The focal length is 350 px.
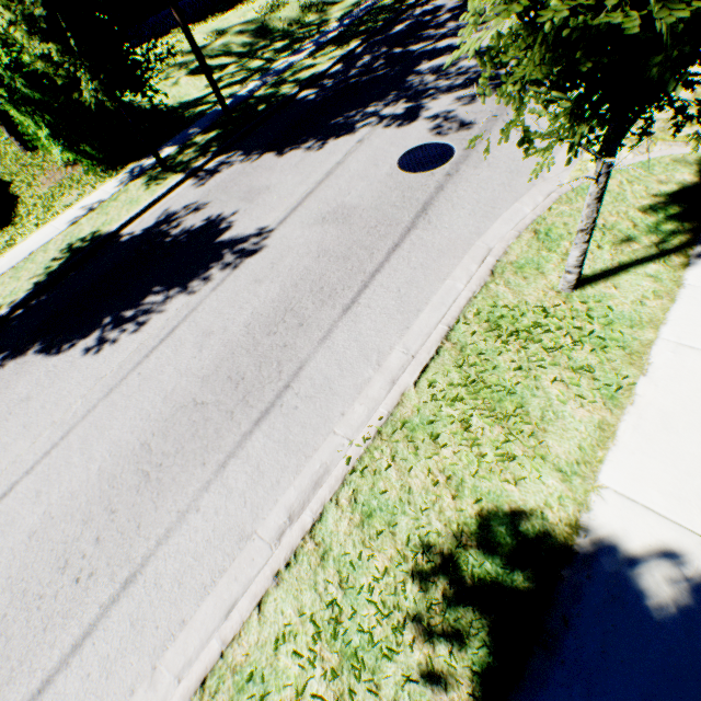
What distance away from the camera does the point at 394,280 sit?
17.5ft

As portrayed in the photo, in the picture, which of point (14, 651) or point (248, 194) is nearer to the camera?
point (14, 651)

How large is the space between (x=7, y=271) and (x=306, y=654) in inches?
461

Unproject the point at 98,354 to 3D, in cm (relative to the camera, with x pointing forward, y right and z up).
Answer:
(626, -451, -7)

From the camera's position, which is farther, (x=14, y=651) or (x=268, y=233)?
(x=268, y=233)

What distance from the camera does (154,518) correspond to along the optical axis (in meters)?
4.14

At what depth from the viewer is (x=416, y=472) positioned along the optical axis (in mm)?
3533

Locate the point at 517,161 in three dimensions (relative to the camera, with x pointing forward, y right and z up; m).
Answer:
(6.15, 2.93, 3.32)

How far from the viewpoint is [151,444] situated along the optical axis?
478 centimetres

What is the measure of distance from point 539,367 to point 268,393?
331 cm

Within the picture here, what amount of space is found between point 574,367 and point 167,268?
291 inches

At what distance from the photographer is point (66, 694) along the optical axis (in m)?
3.34

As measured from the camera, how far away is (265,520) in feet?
12.4

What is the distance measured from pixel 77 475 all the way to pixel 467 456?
16.8 feet

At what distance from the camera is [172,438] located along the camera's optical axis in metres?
4.74

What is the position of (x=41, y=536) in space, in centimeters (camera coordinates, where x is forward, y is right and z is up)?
(441, -389, -234)

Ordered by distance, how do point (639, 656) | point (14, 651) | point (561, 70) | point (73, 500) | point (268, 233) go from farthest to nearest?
point (268, 233) → point (73, 500) → point (14, 651) → point (639, 656) → point (561, 70)

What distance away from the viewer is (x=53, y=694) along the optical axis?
337 cm

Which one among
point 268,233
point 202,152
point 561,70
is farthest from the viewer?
point 202,152

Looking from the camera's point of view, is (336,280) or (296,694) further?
(336,280)

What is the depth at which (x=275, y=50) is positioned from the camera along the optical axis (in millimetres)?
15219

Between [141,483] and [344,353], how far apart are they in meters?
3.08

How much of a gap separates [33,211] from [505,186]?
1434 centimetres
